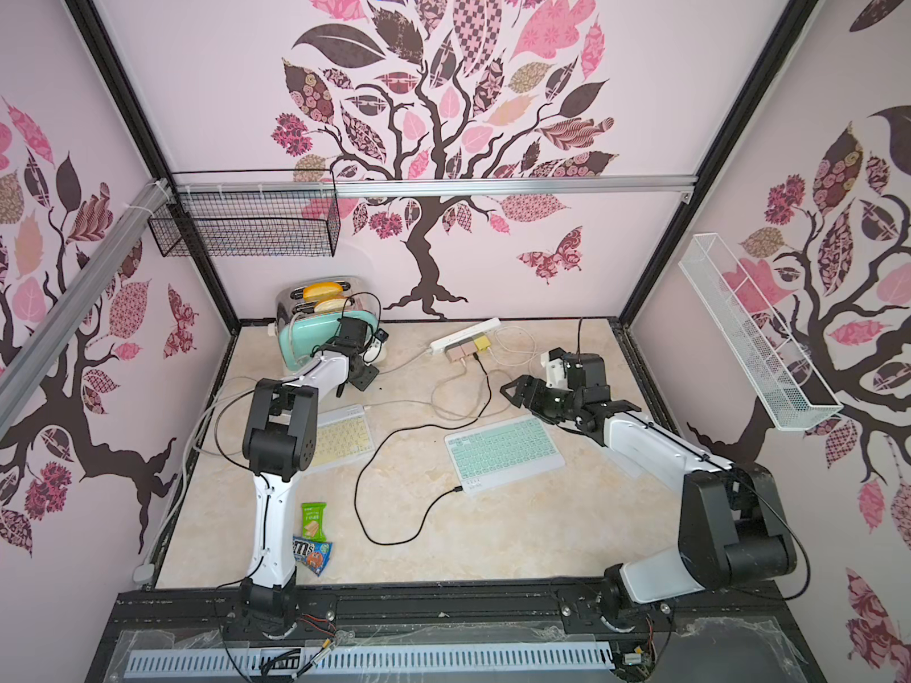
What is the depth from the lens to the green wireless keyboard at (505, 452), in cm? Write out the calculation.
Real size ~ 14.5 cm
Edges: (497, 422), (513, 481)
Apparent size = sqrt((513 - 497)**2 + (481 - 422)**2) = 61 px
Focal length ~ 410 px
Distance from the camera = focal length * real size / apparent size = 410 * 14.5 / 61 = 97.5 cm
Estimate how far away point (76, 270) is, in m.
0.694
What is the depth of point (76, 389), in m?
0.696
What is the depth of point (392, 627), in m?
0.741
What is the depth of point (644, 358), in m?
1.202
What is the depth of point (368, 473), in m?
0.932
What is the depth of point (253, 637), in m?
0.727
